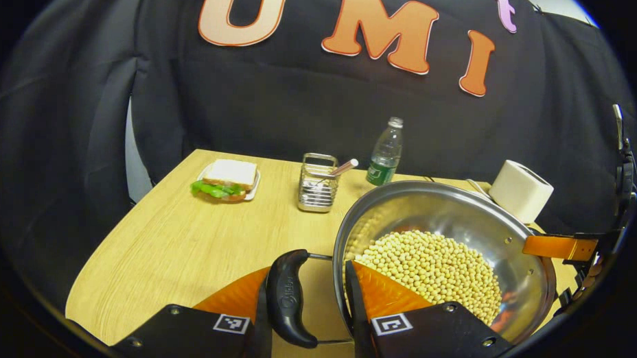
hey which is further back, the sandwich or the spot at pixel (460, 245) the sandwich
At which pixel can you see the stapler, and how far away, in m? no stapler in view
